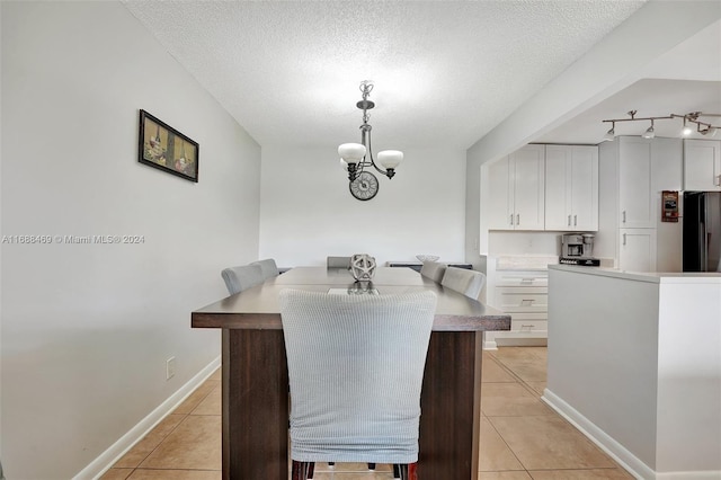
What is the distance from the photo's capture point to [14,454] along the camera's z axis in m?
1.17

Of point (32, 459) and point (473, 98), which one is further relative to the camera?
point (473, 98)

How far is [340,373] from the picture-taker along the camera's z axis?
2.95 feet

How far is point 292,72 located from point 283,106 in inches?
25.5

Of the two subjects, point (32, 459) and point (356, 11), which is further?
point (356, 11)

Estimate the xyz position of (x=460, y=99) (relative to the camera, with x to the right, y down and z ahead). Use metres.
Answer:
(0.85, -1.20, 2.69)

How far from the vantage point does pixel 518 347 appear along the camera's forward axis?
11.7 ft

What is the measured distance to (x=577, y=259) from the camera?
330 cm

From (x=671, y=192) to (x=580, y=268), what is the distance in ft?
8.40

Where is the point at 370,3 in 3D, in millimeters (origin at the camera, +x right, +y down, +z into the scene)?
(49, -1206, 1602)

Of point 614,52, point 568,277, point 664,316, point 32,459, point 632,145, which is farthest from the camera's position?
point 632,145

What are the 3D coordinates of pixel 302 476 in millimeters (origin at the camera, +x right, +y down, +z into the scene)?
(-193, 784, 1041)

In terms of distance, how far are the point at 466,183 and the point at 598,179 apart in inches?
59.3

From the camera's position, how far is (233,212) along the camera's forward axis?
3.26 m

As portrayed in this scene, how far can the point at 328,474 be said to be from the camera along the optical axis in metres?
1.53

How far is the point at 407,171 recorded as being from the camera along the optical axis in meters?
4.19

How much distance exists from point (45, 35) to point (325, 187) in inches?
120

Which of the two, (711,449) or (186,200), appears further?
(186,200)

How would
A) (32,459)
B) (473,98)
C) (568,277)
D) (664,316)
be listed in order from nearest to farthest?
(32,459) → (664,316) → (568,277) → (473,98)

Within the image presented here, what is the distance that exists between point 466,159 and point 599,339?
288 cm

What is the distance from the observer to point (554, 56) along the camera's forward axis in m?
2.04

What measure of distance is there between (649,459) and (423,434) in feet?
3.88

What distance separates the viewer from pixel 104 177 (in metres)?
1.55
